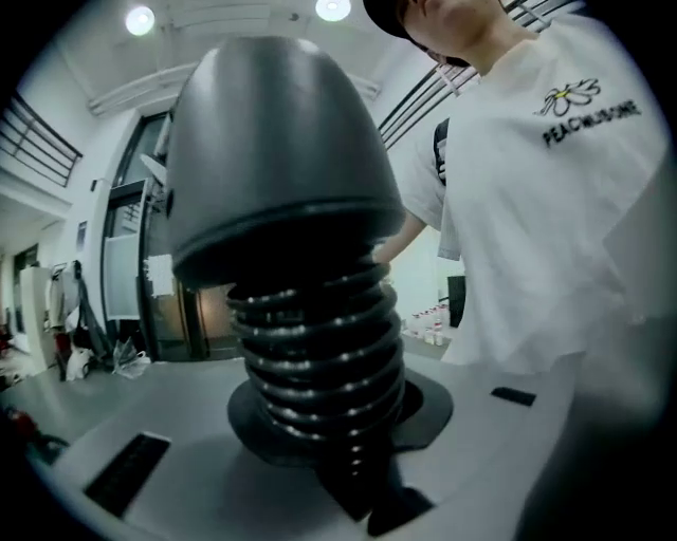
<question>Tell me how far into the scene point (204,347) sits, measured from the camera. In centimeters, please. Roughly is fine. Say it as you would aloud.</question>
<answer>one hundred eighty-one centimetres</answer>
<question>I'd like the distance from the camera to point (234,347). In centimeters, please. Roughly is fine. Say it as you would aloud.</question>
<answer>two hundred one centimetres</answer>
